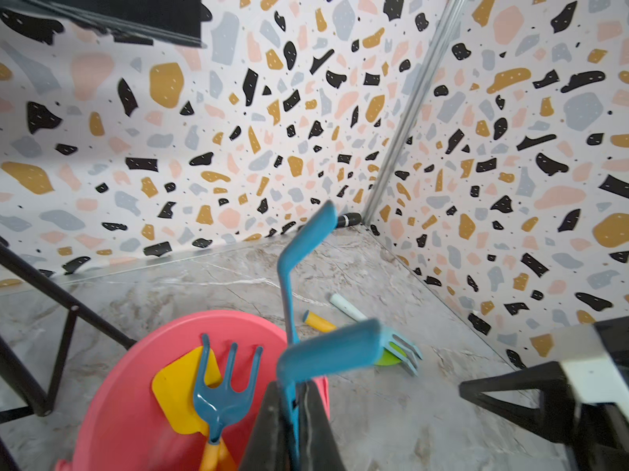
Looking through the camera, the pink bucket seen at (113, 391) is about 21.7 cm away.
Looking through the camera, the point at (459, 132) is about 69.6 cm away.
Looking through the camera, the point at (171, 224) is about 55.2 cm away.
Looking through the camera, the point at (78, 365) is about 36.4 cm away.
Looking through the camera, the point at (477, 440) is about 45.9 cm away.
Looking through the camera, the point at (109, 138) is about 41.7 cm away.
